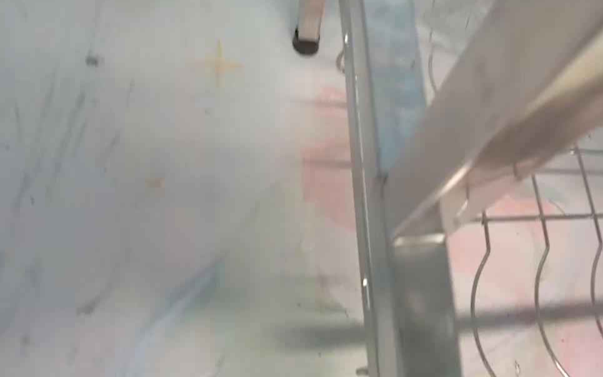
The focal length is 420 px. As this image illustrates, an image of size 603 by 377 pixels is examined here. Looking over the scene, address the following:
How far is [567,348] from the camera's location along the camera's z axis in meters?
0.219

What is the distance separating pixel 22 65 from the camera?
25.1 cm

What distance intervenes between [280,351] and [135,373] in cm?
6.1

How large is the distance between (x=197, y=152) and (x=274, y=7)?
4.15 inches

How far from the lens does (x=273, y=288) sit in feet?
0.722

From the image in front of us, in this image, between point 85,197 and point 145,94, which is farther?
point 145,94

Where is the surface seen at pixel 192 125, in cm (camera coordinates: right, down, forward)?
(-5.5, -3.1, 24.8)

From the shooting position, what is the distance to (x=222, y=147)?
0.245 m

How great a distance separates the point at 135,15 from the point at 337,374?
0.710 feet

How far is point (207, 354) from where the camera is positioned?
0.680 ft

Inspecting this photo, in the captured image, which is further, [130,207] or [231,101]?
[231,101]

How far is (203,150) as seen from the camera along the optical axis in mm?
243

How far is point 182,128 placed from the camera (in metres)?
0.247

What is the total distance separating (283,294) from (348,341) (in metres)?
0.040

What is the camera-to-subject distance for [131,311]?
212mm

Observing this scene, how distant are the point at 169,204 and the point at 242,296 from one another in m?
0.057

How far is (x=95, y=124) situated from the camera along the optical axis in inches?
9.58

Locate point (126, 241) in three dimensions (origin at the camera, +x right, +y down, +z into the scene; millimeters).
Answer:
(-79, 23, 223)

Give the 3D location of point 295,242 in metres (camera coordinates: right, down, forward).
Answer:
(-0.001, 0.027, 0.230)

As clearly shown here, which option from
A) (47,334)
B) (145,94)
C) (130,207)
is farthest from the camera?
(145,94)

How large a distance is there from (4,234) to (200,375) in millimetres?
104

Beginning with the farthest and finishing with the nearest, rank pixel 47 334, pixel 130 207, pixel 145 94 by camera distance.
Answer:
pixel 145 94, pixel 130 207, pixel 47 334

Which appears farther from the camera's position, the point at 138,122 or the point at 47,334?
the point at 138,122
